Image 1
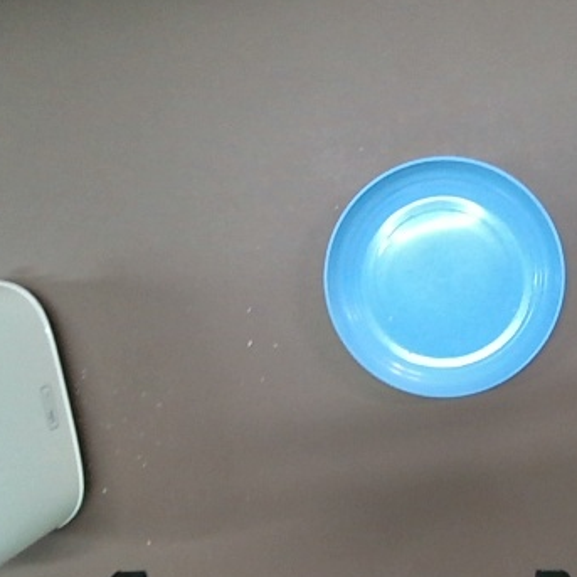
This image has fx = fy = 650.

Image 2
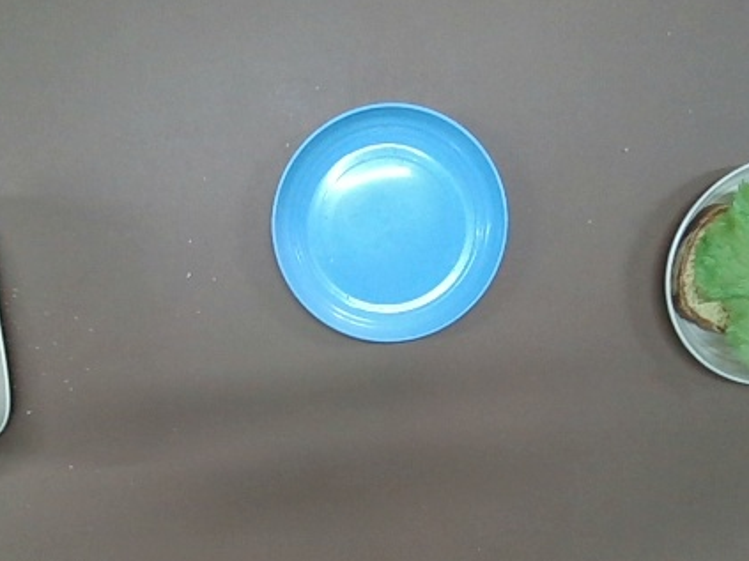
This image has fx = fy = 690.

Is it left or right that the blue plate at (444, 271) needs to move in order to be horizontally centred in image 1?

left

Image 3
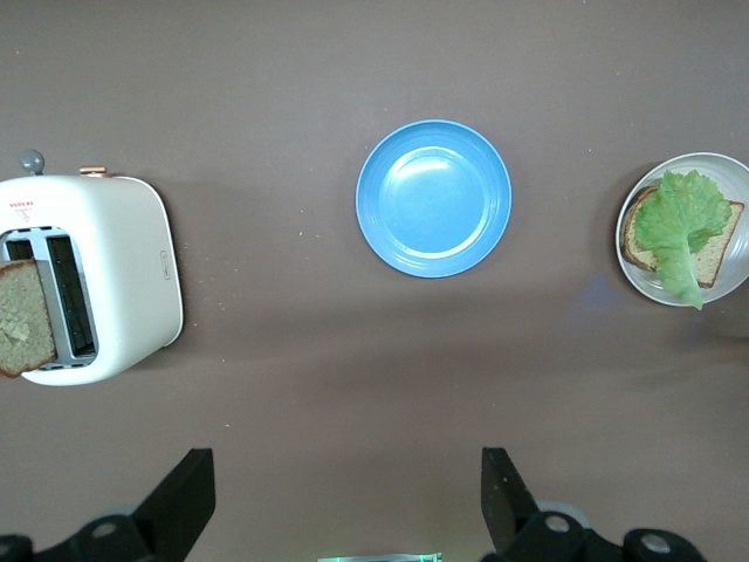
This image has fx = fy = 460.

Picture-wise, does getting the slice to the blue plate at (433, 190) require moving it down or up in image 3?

up

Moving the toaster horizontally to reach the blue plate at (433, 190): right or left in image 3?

right

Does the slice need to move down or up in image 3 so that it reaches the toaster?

up

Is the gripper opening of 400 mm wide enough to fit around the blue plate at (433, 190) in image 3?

yes

